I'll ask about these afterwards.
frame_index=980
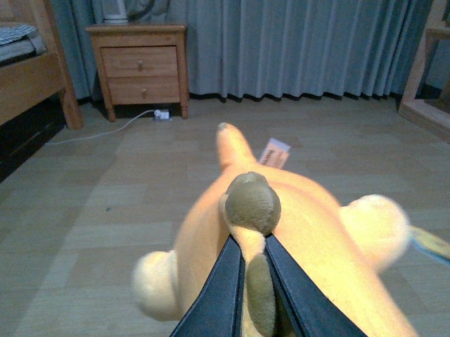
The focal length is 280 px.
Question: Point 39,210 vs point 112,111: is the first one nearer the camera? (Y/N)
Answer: Y

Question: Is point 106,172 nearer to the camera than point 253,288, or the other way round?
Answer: point 253,288

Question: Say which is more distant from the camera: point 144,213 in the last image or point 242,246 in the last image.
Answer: point 144,213 in the last image

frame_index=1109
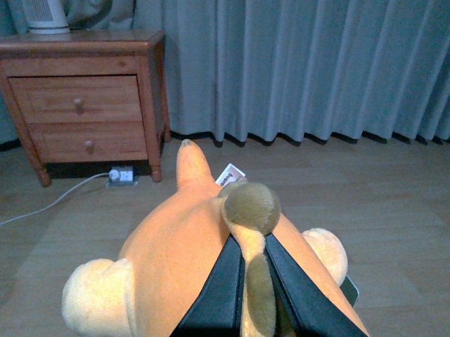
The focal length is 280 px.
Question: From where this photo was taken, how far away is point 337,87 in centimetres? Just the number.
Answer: 127.7

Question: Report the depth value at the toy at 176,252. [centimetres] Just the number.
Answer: 11.9

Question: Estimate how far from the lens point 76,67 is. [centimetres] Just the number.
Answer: 83.7

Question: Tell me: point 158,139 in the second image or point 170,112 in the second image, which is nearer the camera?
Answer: point 158,139 in the second image

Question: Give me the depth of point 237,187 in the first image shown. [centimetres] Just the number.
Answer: 10.0

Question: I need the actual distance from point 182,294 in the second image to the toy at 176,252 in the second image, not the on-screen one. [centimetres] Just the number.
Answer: 2.0

